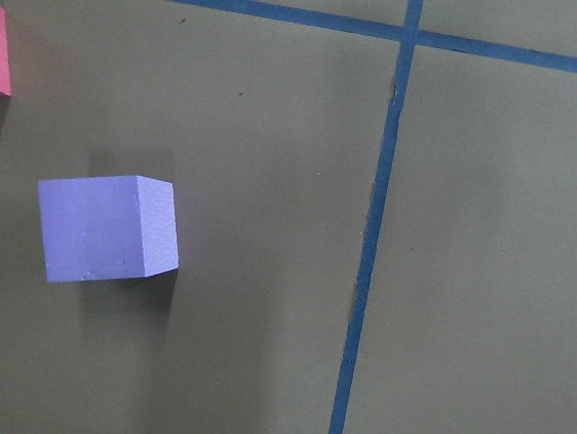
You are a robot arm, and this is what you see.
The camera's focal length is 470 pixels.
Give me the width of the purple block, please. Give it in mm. Looks like 83 mm.
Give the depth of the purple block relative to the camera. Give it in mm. 280 mm.
